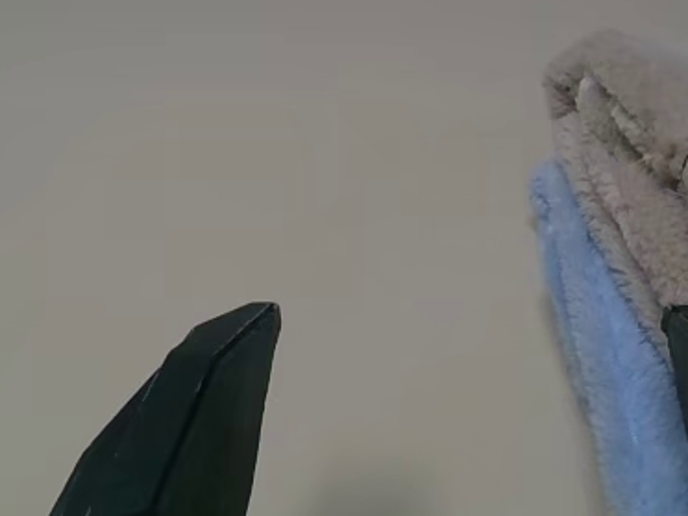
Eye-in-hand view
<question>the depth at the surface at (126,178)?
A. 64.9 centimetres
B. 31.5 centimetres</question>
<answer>B</answer>
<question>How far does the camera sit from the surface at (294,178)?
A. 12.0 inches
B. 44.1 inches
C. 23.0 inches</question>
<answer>A</answer>
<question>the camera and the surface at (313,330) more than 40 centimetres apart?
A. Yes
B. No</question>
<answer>B</answer>
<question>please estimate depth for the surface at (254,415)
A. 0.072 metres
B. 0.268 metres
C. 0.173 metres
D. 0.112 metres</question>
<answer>D</answer>
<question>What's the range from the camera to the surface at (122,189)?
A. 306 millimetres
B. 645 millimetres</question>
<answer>A</answer>
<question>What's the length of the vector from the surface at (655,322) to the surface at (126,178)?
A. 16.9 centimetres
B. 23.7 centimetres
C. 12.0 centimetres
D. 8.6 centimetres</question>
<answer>B</answer>
